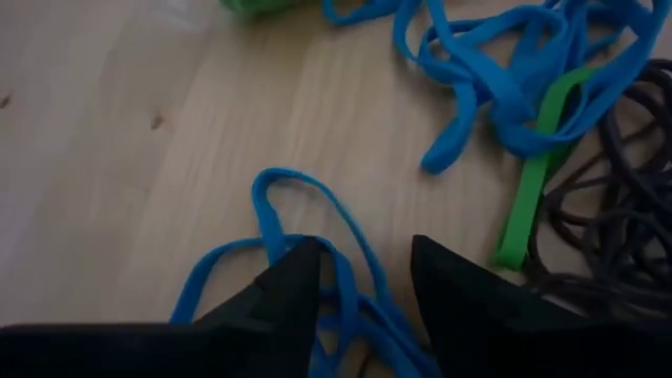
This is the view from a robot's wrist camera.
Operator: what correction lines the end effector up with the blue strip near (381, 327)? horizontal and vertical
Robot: right: 0.1 in / down: 0.7 in
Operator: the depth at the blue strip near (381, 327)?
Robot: about 4.0 in
